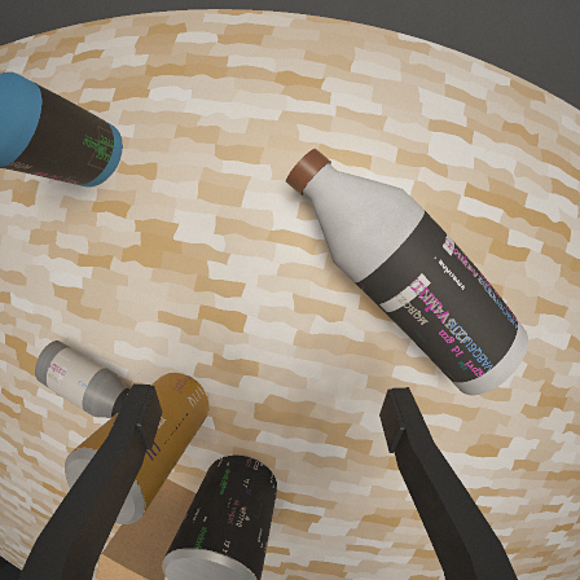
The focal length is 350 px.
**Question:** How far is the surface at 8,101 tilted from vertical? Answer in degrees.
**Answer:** 27

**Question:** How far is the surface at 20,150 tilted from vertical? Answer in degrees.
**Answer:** 0

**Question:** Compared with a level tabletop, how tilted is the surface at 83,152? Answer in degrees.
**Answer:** 90

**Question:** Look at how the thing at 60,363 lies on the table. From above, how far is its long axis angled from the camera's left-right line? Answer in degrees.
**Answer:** 22

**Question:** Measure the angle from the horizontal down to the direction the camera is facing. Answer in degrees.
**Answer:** 83

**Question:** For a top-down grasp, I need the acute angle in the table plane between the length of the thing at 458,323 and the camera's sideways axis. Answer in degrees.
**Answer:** 43

